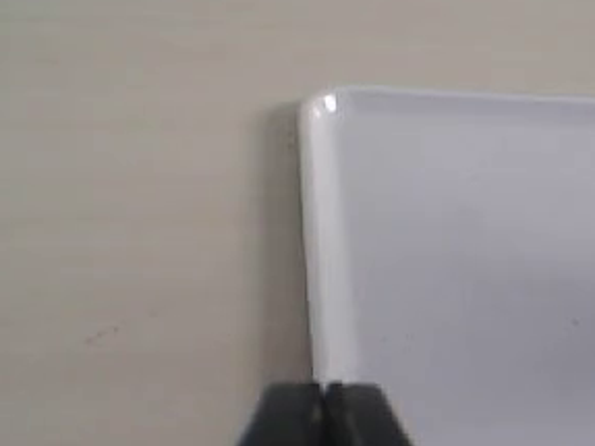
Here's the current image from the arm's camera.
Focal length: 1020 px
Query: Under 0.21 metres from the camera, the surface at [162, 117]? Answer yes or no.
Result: no
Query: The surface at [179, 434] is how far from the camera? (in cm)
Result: 33.2 centimetres
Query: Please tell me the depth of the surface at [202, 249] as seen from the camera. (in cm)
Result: 40.8 centimetres
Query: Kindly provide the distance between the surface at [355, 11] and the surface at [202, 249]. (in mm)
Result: 244 millimetres
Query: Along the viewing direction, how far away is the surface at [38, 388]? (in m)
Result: 0.343 metres
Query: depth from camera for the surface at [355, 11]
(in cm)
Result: 59.7 centimetres
